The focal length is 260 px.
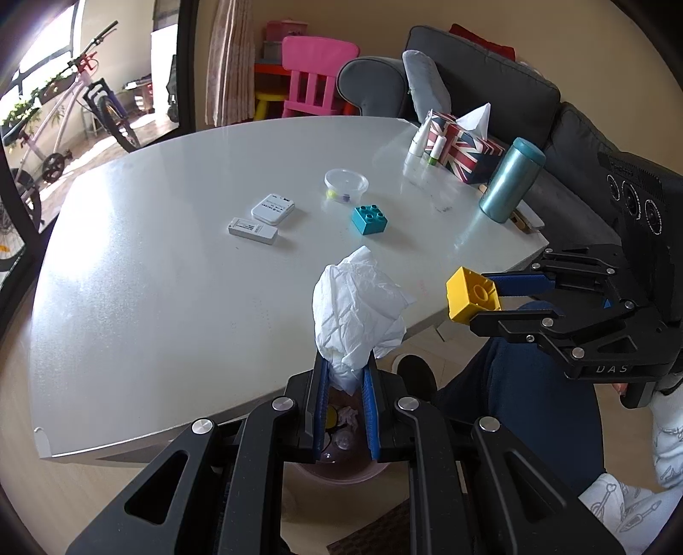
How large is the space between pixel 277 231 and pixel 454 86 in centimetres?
117.2

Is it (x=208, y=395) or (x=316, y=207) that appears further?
(x=316, y=207)

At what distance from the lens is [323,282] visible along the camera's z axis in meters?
0.113

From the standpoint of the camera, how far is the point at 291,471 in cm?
50.4

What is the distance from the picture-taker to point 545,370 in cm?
20.5

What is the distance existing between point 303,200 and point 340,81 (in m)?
0.638

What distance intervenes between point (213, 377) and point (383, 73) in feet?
2.811

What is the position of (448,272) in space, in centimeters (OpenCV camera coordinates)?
(12.8, -2.2, 30.9)

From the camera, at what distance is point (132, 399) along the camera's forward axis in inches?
6.09

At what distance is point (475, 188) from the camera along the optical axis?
1.552 feet

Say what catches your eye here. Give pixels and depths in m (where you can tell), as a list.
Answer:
- bin [341,469]
- brick [469,299]: 0.147 m
- Union Jack tissue box [462,147]: 0.438 m
- teal tumbler [509,182]: 0.351 m
- crumpled white tissue [357,307]: 0.106 m
- dark shoe [415,374]: 0.657 m

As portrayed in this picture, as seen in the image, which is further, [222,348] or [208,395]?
[222,348]

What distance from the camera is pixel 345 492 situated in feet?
1.611

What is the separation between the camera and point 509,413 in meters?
0.235

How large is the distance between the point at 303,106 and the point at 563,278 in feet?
4.285

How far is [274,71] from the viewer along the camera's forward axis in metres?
0.935

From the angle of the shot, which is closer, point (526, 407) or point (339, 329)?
point (339, 329)

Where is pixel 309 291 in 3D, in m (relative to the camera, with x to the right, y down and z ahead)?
(-0.035, 0.002, 0.254)
